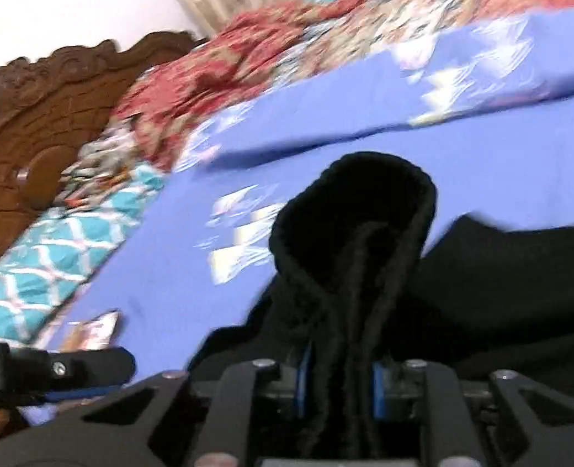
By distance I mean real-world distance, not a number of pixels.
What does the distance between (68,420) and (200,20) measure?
69.11 inches

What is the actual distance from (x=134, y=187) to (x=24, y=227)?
426 millimetres

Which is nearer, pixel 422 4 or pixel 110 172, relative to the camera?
pixel 422 4

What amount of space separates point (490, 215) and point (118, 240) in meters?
0.740

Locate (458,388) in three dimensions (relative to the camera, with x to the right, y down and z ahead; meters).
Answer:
(0.036, 0.033, 0.078)

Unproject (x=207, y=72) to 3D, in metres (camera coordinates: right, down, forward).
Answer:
(-0.211, -0.411, 0.999)

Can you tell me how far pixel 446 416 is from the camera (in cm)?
6.7

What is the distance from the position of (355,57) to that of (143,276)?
1.591 feet

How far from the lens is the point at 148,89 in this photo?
113.3cm

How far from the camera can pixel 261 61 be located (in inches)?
36.41

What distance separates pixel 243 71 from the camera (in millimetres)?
967

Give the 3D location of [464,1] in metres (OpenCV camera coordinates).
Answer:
(0.258, -0.359, 0.520)

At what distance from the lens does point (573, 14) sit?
0.376 metres

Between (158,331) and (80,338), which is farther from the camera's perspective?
(80,338)

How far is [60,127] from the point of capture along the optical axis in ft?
3.686

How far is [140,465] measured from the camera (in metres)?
0.055

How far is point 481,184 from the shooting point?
32.2 centimetres

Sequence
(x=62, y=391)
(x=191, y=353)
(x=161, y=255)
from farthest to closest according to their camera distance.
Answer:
1. (x=161, y=255)
2. (x=191, y=353)
3. (x=62, y=391)

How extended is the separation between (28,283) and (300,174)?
0.571m

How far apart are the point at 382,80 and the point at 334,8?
0.649m

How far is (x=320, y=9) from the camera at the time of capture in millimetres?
1110

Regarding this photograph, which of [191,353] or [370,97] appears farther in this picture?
[370,97]

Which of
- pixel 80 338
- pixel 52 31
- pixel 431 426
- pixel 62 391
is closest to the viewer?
pixel 431 426
